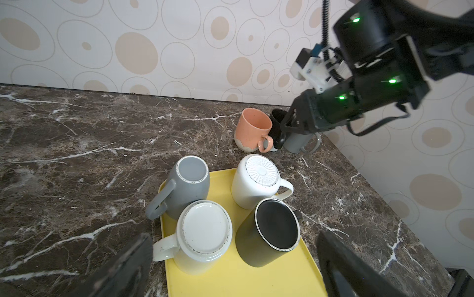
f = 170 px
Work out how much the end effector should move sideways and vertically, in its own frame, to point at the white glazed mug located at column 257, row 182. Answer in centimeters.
4.6 cm to the right / 10.6 cm down
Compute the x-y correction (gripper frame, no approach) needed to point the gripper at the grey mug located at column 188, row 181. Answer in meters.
0.068 m to the left / 0.067 m down
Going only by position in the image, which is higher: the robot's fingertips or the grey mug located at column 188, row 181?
the grey mug located at column 188, row 181
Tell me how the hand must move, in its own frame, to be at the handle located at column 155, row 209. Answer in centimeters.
12.5 cm to the left / 11.4 cm down / 13.8 cm forward
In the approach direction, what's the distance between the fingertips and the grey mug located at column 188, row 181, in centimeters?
about 14.5 cm
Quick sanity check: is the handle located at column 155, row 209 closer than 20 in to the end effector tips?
yes
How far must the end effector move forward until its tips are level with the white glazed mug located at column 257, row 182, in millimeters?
about 194 mm
